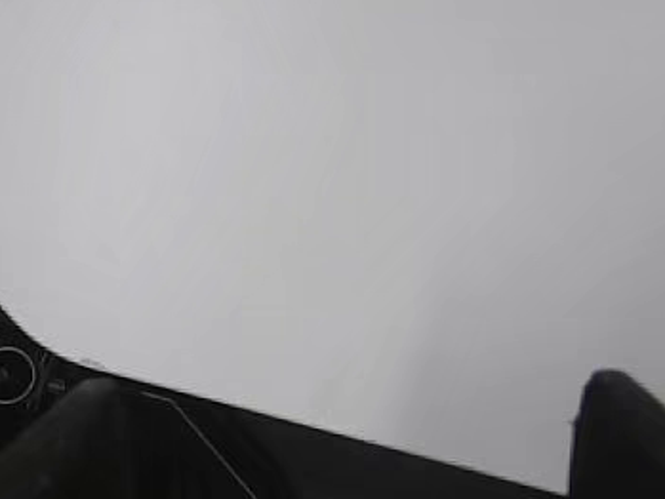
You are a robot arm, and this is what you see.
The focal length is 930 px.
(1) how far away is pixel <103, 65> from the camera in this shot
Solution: Depth: 297 mm.
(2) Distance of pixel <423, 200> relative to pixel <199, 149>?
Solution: My estimate is 72 mm.
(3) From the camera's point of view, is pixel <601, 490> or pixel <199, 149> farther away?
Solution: Looks like pixel <199, 149>.
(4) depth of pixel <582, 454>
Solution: Estimated at 115 mm.
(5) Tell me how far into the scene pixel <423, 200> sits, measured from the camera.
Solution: The depth is 293 mm.
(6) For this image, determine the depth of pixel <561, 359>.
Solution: Its depth is about 289 mm.
